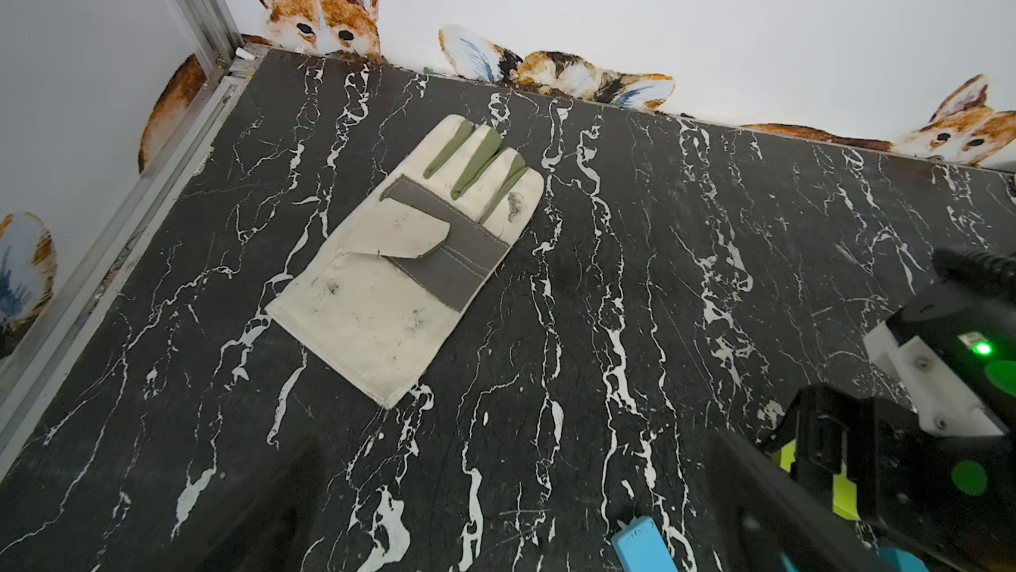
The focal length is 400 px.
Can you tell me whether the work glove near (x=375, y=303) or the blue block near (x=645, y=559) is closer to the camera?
The blue block.
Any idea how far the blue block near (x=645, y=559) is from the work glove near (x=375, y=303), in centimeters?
Roughly 25 cm.
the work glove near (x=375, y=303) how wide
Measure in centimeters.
Roughly 13 cm.
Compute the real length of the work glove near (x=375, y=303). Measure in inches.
Roughly 9 in.
